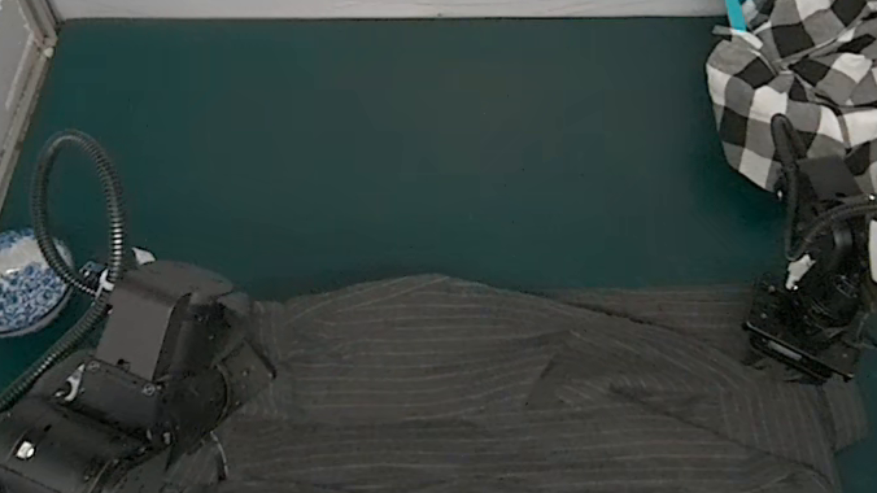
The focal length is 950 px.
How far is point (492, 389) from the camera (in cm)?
86.9
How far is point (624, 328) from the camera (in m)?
0.93
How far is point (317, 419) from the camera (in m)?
0.80
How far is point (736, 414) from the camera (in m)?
0.90
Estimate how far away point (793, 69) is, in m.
1.07
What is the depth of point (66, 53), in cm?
124.1
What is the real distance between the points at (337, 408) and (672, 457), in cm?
30.5
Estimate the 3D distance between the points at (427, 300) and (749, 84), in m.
0.43
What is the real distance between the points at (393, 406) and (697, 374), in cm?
29.1
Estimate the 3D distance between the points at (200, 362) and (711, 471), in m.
0.51
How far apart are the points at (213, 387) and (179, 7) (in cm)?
70.9
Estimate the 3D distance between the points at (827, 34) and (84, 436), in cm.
88.5
